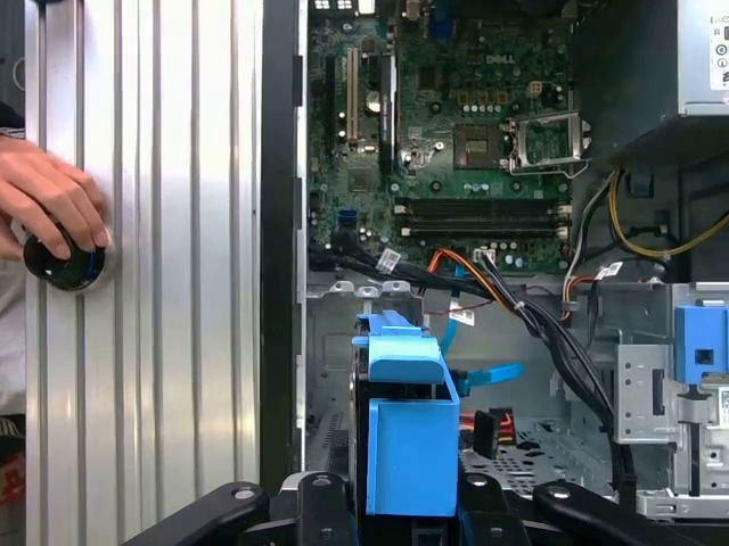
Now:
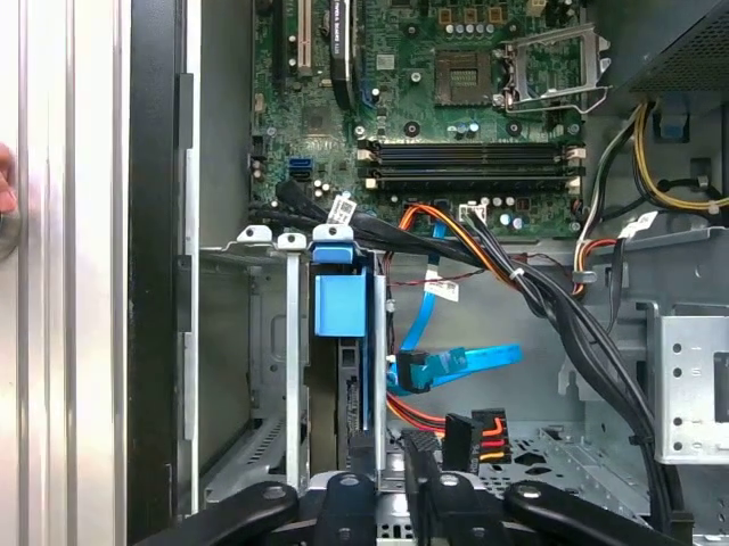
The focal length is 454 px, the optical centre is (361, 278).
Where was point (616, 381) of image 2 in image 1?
[590, 386]
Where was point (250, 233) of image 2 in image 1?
[338, 286]
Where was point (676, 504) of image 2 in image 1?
[628, 470]
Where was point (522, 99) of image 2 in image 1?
[522, 165]
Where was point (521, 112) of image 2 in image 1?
[521, 174]
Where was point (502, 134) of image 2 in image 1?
[507, 191]
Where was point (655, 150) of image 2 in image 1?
[627, 203]
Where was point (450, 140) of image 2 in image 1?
[466, 196]
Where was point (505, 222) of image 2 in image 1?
[509, 261]
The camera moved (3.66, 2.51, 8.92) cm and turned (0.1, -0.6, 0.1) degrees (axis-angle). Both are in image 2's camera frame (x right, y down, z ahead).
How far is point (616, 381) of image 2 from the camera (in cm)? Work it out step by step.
Same point in image 1: (590, 386)
Lens distortion: small
Without the rotation = (590, 386) rotated by (-0.1, 0.6, -0.1) degrees = (596, 387)
Parallax in x = 596 − 616 = -20 px
Pixels from centre = 596 − 361 = 235 px
Depth = (focal length × move right − pixels from centre × move ahead) / parallax = (454 × 3.66 − 235 × 8.92) / (-20) = (1661.64 − 2096.2) / (-20) = -434.56 / (-20) = 21.7 cm
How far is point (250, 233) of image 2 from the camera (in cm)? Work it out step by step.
Same point in image 1: (338, 286)
Lens distortion: small
Without the rotation = (338, 286) rotated by (-0.1, 0.6, -0.1) degrees = (343, 287)
Parallax in x = 343 − 250 = 93 px
Pixels from centre = 343 − 361 = -18 px
Depth = (focal length × move right − pixels from centre × move ahead) / parallax = (454 × 3.66 − (-18) × 8.92) / 93 = (1661.64 − (-160.56)) / 93 = 1822.2 / 93 = 19.6 cm
